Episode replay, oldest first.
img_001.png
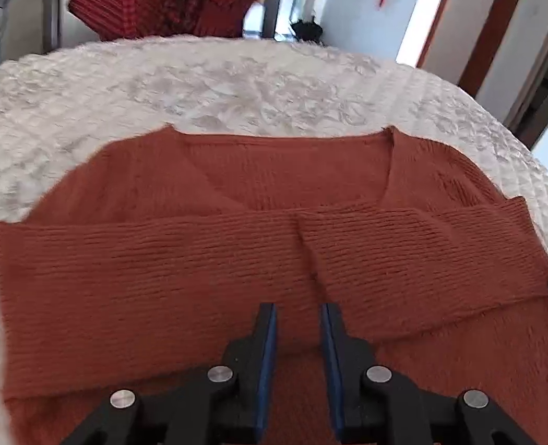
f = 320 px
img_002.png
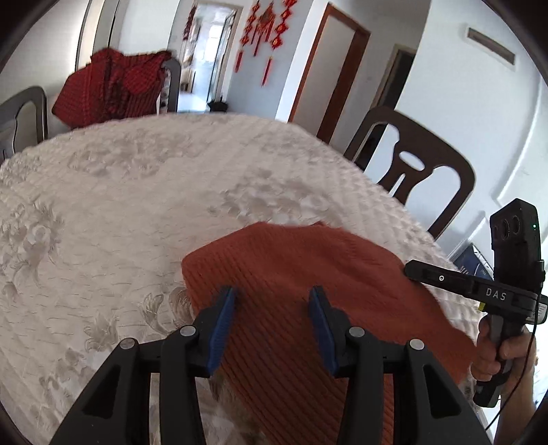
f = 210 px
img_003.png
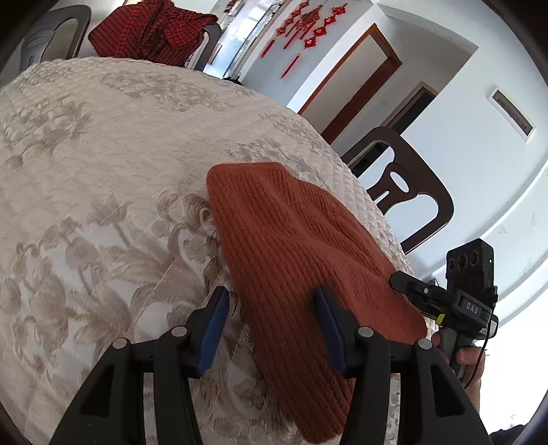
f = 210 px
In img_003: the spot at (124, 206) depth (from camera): 12.2 centimetres.
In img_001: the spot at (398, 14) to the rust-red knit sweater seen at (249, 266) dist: 243.1 centimetres.
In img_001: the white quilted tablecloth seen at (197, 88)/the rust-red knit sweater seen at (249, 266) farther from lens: The white quilted tablecloth.
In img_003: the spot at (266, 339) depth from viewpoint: 10.8 centimetres.
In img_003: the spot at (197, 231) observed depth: 14.6 centimetres.
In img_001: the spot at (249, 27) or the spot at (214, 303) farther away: The spot at (249, 27).
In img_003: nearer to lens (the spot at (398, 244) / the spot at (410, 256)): The spot at (398, 244).
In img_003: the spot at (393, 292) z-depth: 16.7 centimetres.
